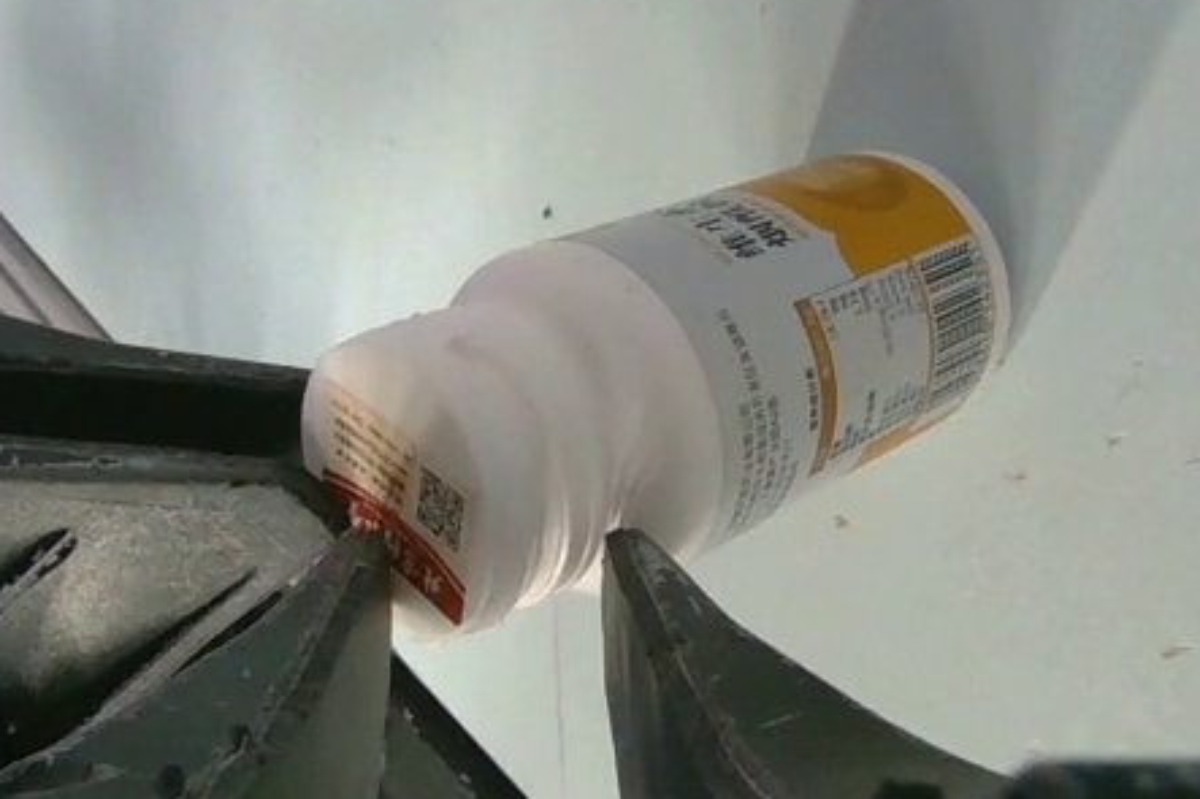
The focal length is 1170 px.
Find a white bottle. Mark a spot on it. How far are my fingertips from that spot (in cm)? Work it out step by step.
Where the fingertips would meet: pixel (498, 553), depth ≈ 14.9 cm
White bottle: pixel (689, 358), depth ≈ 14.7 cm
Ahead = object depth − fingertip depth = 14.7 − 14.9 = -0.2 cm
Right of the fingertips ≈ 2.4 cm
Down from the fingertips ≈ -2.5 cm
Total distance = √(ahead² + right² + down²) = √((-0.2)² + 2.4² + (-2.5)²) = 3.5 cm
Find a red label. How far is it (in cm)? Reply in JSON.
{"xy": [423, 564], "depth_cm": 14.0}
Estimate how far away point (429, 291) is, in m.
0.31
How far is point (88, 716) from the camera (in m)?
0.17
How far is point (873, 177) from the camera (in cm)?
18.3
